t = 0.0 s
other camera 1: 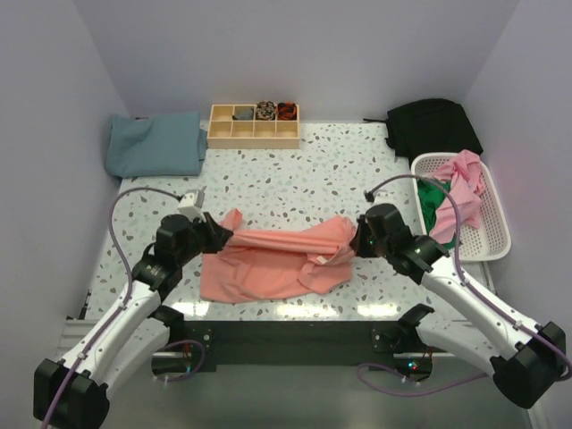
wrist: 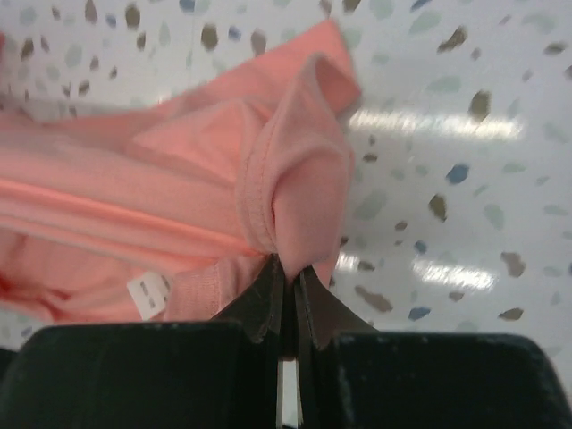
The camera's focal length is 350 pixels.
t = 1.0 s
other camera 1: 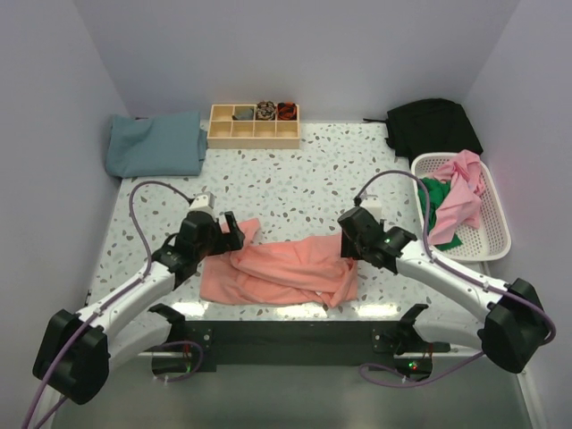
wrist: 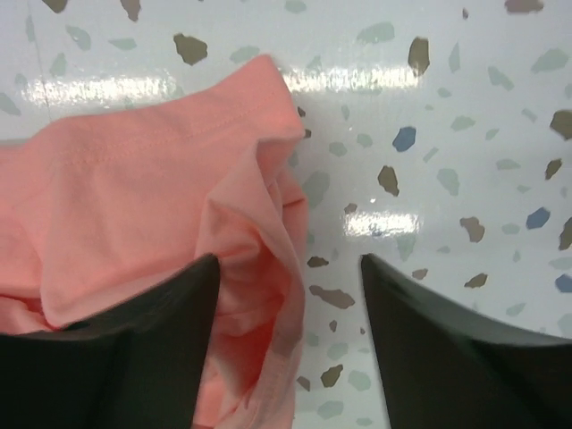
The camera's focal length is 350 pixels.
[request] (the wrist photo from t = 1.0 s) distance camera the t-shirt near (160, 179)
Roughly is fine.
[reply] about 18 centimeters
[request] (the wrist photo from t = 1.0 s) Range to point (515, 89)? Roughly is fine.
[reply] about 20 centimeters
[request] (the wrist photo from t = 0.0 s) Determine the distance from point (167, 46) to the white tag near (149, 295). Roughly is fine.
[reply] about 20 centimeters
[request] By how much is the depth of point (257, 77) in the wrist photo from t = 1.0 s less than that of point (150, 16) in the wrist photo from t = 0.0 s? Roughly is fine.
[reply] 9 centimeters
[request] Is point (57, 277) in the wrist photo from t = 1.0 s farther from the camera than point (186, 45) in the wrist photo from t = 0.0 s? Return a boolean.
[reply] false
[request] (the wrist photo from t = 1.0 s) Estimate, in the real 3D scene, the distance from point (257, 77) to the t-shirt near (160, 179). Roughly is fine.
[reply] about 8 centimeters
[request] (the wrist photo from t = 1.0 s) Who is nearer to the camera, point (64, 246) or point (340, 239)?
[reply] point (64, 246)
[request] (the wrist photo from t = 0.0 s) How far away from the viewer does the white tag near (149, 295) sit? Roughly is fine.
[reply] about 19 centimeters
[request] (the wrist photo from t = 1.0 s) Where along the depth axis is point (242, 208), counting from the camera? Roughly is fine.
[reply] about 14 centimeters
